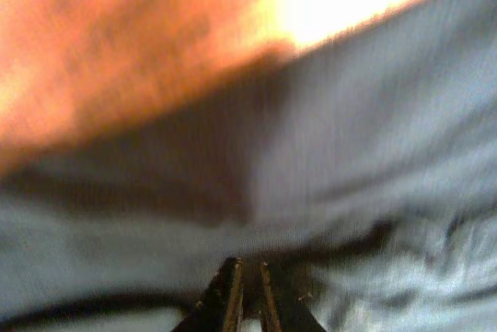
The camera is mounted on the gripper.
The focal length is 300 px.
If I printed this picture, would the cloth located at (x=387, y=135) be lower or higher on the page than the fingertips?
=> higher
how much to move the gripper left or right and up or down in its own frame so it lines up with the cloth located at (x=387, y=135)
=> right by 4.7 cm, then up by 3.7 cm
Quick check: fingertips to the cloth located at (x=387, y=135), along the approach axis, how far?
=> 2.7 cm
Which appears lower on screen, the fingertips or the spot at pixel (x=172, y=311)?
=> the spot at pixel (x=172, y=311)
